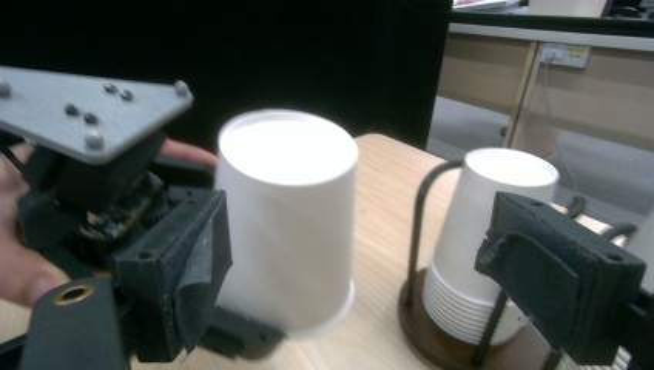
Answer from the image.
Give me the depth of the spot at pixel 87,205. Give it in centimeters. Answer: 14.3
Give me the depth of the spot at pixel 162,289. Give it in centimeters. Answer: 6.1
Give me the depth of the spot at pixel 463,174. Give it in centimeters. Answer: 21.9
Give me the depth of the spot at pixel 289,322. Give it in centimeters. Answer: 15.0
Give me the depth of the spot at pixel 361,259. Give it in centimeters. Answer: 34.1
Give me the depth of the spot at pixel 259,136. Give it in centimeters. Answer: 13.9
